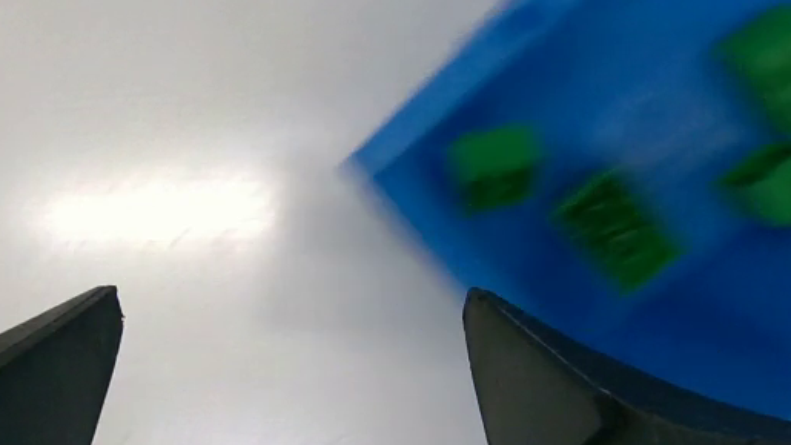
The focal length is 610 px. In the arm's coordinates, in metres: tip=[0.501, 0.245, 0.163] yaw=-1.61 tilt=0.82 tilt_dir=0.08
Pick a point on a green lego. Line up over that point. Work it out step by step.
Green lego: pixel (601, 215)
Spot straight below the gripper: (338, 248)
Offset right in the image ≈ 0.114 m
Offset up in the image ≈ 0.016 m
Image right, in the arm's axes = (cos(yaw), sin(yaw)) = (cos(-1.61), sin(-1.61)) = (-0.039, -0.999)
Image up, in the arm's axes = (-sin(yaw), cos(yaw)) = (0.999, -0.039)
Move = offset right × image right + offset up × image up = 0.114 × (-0.039, -0.999) + 0.016 × (0.999, -0.039) = (0.012, -0.115) m
Goal = tip + move = (0.501, 0.245) + (0.012, -0.115) = (0.513, 0.130) m
Length of the move = √(0.012² + (-0.115)²) = 0.116 m
Already lined up (within 0.02 m)? 0.116 ≥ 0.02, so no
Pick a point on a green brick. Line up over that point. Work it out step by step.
Green brick: pixel (757, 183)
Spot straight below the gripper: (338, 248)
Offset right in the image ≈ 0.175 m
Offset up in the image ≈ 0.031 m
Image right, in the arm's axes = (cos(yaw), sin(yaw)) = (cos(-1.61), sin(-1.61)) = (-0.039, -0.999)
Image up, in the arm's axes = (-sin(yaw), cos(yaw)) = (0.999, -0.039)
Move = offset right × image right + offset up × image up = 0.175 × (-0.039, -0.999) + 0.031 × (0.999, -0.039) = (0.024, -0.176) m
Goal = tip + move = (0.501, 0.245) + (0.024, -0.176) = (0.525, 0.069) m
Length of the move = √(0.024² + (-0.176)²) = 0.178 m
Already lined up (within 0.02 m)? 0.178 ≥ 0.02, so no
